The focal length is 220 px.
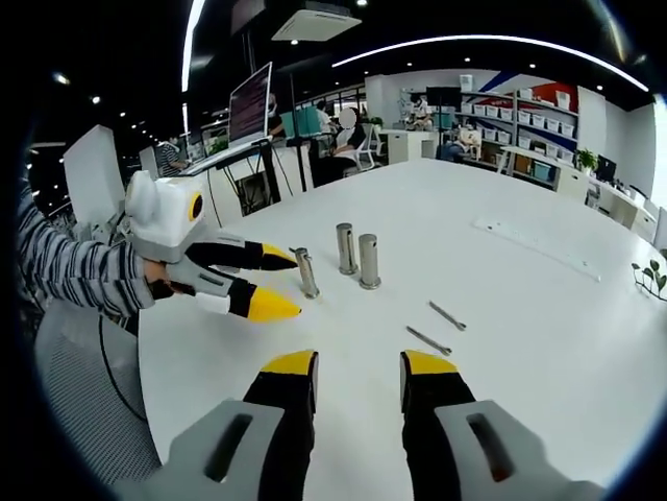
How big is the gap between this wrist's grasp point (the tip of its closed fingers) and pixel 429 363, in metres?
0.05

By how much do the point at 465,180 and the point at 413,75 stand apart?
5689 mm

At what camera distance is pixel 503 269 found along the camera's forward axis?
26.0 centimetres

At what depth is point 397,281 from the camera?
26.8 centimetres

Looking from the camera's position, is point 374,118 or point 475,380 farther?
point 374,118

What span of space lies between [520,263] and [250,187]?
253.1cm

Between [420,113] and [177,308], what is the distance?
187.99 inches

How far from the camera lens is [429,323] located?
0.21 metres

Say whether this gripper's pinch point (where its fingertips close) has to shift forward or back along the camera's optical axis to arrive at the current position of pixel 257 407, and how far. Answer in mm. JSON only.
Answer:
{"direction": "back", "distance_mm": 68}

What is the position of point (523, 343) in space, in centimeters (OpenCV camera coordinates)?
(18.3, 9.2, 16.1)

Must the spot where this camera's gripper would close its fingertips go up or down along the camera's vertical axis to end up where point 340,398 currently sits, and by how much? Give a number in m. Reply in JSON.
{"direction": "down", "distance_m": 0.055}

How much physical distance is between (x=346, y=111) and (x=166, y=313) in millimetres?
2739

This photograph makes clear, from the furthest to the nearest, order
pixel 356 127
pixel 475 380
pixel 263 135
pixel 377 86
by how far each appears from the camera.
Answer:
1. pixel 377 86
2. pixel 356 127
3. pixel 263 135
4. pixel 475 380

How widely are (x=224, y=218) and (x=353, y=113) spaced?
6.089 ft

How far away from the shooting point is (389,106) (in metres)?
4.81

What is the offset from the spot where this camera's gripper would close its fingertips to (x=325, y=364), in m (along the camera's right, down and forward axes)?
(-0.024, 0.037, 0.057)

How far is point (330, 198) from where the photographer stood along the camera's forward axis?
540 millimetres

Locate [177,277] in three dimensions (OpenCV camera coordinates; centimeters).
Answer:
(-14.2, 1.8, 14.4)

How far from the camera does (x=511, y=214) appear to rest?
16.04 inches

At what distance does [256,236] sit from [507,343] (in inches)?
17.15

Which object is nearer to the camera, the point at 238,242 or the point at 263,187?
the point at 238,242

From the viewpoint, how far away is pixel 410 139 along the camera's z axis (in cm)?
301.4

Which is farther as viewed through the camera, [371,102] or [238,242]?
[371,102]

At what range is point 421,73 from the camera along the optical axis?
12.811ft

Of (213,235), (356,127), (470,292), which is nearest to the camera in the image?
(213,235)

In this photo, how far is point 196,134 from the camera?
3.12m

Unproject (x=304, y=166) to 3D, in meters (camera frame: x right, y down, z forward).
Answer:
(-0.421, -0.878, 2.036)
